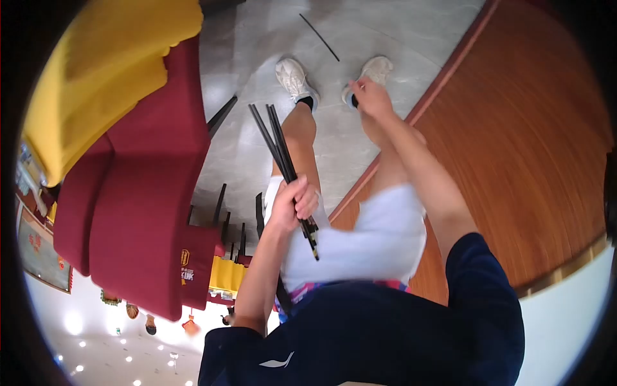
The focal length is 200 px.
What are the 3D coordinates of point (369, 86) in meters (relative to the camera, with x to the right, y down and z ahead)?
(0.116, -0.259, 0.397)

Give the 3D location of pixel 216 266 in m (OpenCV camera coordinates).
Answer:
(-0.939, 0.631, 1.564)

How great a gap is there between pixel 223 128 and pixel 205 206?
102.1 cm

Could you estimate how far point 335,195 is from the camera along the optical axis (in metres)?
1.576

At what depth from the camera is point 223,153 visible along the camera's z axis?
1163 mm

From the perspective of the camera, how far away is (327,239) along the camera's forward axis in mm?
417

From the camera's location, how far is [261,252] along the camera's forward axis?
37.1 centimetres

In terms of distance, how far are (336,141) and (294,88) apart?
47.0cm

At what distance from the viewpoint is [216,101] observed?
0.809 metres

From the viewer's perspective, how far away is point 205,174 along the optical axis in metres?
1.340

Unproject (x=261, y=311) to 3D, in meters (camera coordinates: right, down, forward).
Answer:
(-0.123, 0.242, 0.356)

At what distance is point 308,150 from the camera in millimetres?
477

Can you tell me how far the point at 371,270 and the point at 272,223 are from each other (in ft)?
0.841

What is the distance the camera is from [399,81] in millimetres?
732

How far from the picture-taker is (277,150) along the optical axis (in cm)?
30.6

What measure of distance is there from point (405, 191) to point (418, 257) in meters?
0.189
